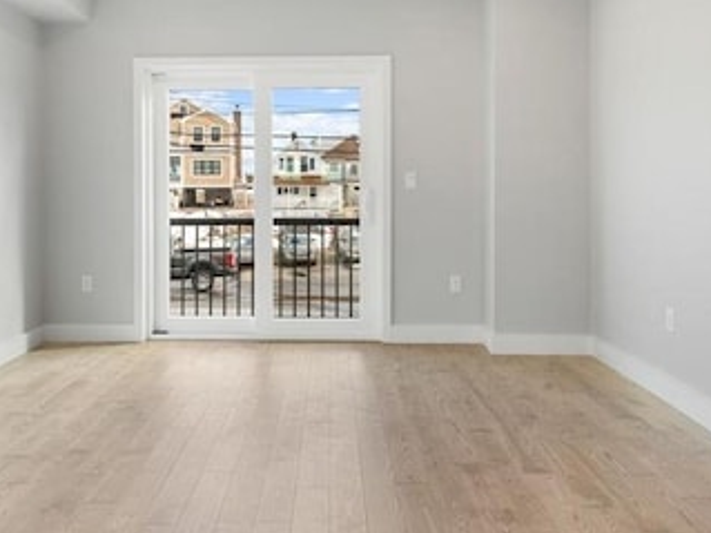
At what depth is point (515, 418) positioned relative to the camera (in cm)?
376

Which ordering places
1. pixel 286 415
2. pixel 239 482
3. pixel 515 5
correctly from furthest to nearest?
1. pixel 515 5
2. pixel 286 415
3. pixel 239 482

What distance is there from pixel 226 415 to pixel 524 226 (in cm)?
245

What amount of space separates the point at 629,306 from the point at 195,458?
274 cm

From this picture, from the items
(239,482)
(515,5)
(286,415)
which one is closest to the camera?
(239,482)

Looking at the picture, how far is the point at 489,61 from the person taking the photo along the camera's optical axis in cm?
511

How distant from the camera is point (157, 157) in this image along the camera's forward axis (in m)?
5.48

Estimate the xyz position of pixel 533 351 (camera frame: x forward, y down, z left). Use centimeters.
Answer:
(513, 55, -119)

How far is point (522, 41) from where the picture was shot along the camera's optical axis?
194 inches

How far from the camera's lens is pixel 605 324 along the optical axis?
4.91 m

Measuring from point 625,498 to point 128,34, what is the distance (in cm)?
433

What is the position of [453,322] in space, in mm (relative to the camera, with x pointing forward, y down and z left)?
(5425, 385, -696)

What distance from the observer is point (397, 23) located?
5.20m

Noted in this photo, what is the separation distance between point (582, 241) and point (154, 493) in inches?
134

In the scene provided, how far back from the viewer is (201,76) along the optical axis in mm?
5376

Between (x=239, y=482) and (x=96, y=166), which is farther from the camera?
(x=96, y=166)

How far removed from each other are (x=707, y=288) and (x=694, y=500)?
1.15m

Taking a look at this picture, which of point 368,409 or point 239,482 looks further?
point 368,409

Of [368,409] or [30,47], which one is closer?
[368,409]

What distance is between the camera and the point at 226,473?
297 centimetres

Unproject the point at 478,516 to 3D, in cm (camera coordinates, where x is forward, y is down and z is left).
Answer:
(265, 84, -41)

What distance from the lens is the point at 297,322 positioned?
219 inches

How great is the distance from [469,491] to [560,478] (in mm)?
404
